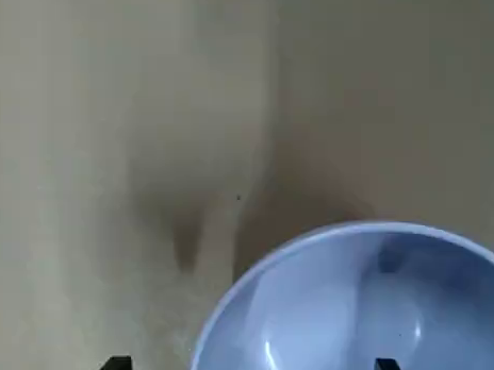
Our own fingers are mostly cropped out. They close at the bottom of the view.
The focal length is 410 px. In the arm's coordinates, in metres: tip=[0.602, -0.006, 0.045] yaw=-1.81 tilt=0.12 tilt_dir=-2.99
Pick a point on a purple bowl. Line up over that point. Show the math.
Purple bowl: pixel (298, 309)
Going straight down, the gripper lands at: (257, 329)
Error right in the picture ≈ 0.019 m
Error up in the picture ≈ 0.007 m
Picture right, in the arm's axes = (cos(yaw), sin(yaw)) = (cos(-1.81), sin(-1.81)) = (-0.237, -0.972)
Picture up, in the arm's axes = (-sin(yaw), cos(yaw)) = (0.972, -0.237)
Move = error right × picture right + error up × picture up = 0.019 × (-0.237, -0.972) + 0.007 × (0.972, -0.237) = (0.002, -0.020) m
Goal = tip + move = (0.602, -0.006) + (0.002, -0.020) = (0.604, -0.026) m
Length of the move = √(0.002² + (-0.020)²) = 0.02010 m
Lined up to begin with (within 0.02 m)? 0.02010 ≥ 0.02, so no
